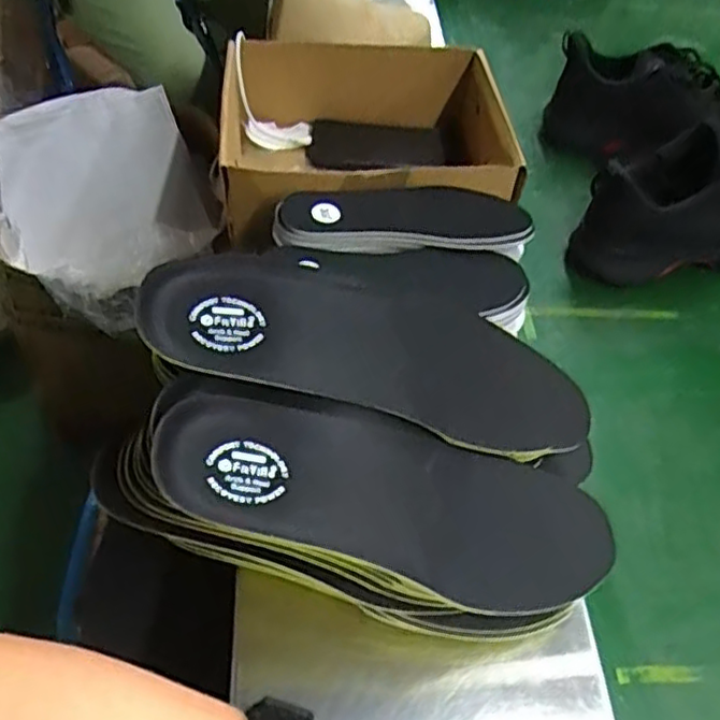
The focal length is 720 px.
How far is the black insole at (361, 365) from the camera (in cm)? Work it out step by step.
Edge pixels: (138, 291), (590, 417)
True span ≈ 30.4 cm
Span in pixels = √((590 − 138)² + (417 − 291)²) = 469 px
Depth = focal length × true span ÷ span in pixels = 720 × 30.4 ÷ 469 = 46.7 cm
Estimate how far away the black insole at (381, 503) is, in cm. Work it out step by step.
Edge pixels: (158, 423), (607, 574)
True span ≈ 27.2 cm
Span in pixels = √((607 − 158)² + (574 − 423)²) = 474 px
Depth = focal length × true span ÷ span in pixels = 720 × 27.2 ÷ 474 = 41.3 cm
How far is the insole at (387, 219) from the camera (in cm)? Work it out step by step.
Edge pixels: (274, 214), (534, 225)
True span ≈ 22.2 cm
Span in pixels = √((534 − 274)² + (225 − 214)²) = 260 px
Depth = focal length × true span ÷ span in pixels = 720 × 22.2 ÷ 260 = 61.5 cm
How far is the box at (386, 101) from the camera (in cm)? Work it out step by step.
Edge pixels: (218, 154), (523, 154)
True span ≈ 32.9 cm
Span in pixels = 523 − 218 = 305 px
Depth = focal length × true span ÷ span in pixels = 720 × 32.9 ÷ 305 = 77.7 cm
